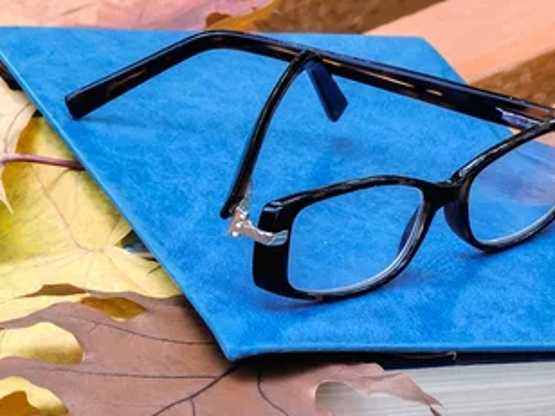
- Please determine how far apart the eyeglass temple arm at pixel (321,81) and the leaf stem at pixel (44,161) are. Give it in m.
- About 0.084 m.
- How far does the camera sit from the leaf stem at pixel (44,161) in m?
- About 0.686 m.
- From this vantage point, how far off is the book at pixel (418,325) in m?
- About 0.613 m.
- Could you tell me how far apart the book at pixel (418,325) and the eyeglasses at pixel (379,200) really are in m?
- About 0.056 m.
